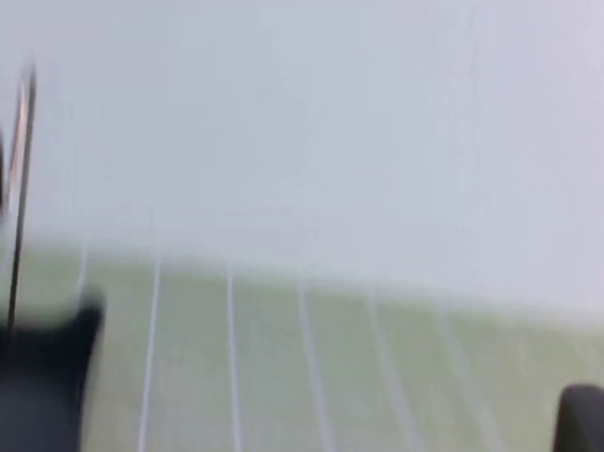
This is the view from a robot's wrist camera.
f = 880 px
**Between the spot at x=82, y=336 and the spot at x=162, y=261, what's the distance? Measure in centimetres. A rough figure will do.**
11

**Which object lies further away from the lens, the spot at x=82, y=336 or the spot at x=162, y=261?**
spot at x=162, y=261

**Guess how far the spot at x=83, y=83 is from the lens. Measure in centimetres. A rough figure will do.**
54

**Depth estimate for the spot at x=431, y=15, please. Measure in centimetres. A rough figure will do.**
54

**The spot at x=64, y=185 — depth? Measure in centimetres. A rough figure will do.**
56

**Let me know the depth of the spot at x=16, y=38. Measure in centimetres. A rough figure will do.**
52

